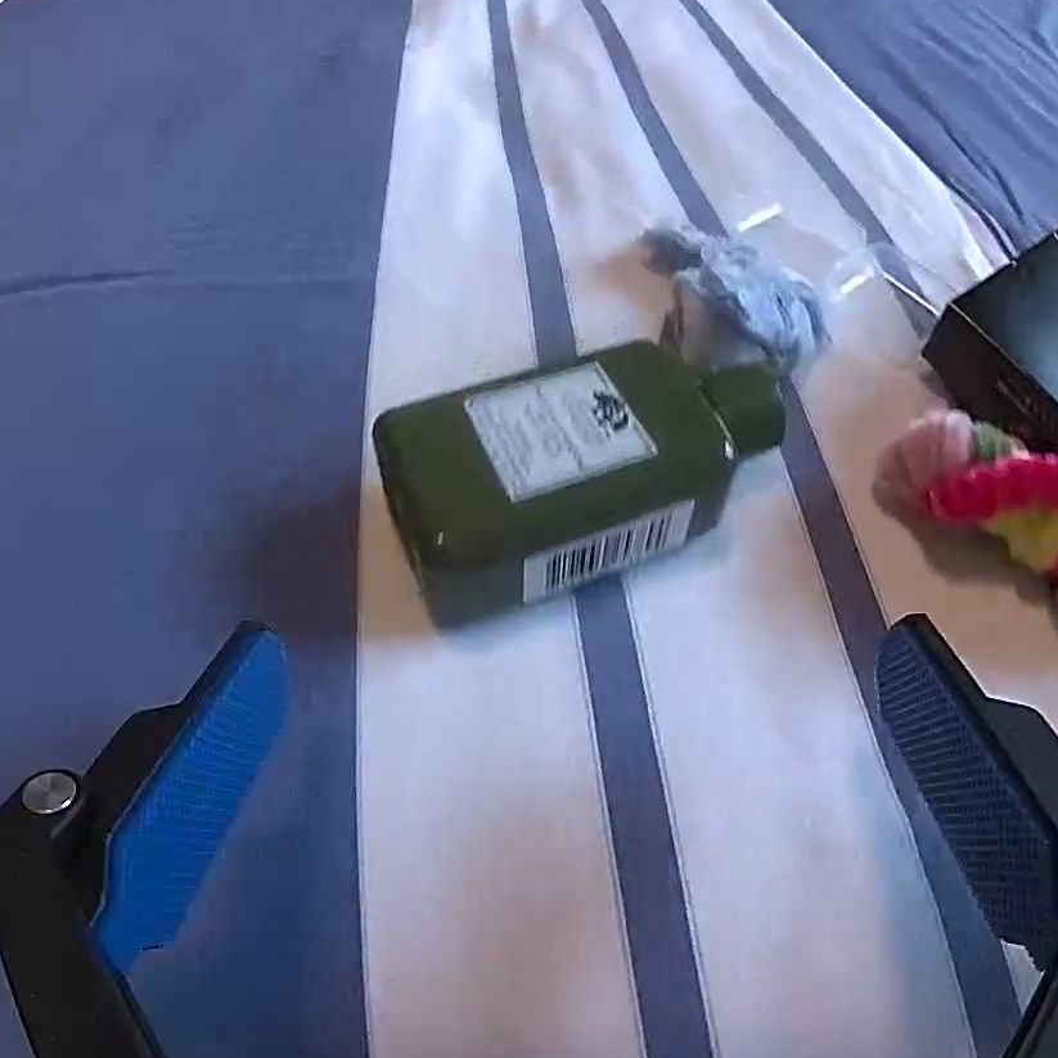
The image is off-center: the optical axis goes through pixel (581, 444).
**Question:** Relative to the camera, where is the green bottle? Axes are x forward, y left, z up; units are centimetres.
**Answer:** (13.6, 1.0, -1.2)

